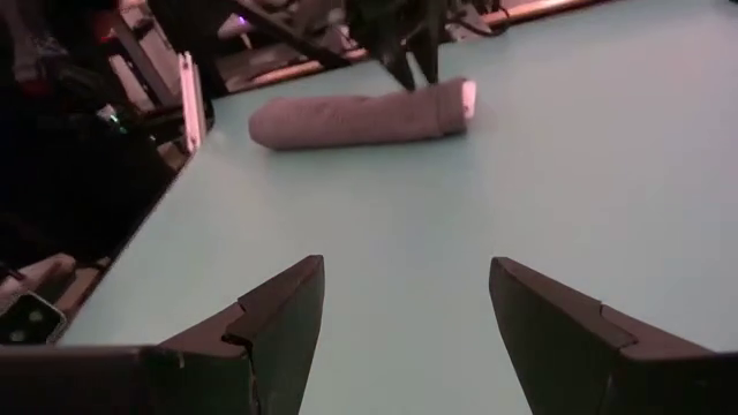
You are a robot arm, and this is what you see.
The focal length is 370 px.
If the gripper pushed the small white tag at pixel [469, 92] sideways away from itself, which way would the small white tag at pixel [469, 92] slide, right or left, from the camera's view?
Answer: right
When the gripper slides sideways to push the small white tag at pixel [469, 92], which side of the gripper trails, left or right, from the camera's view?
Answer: left
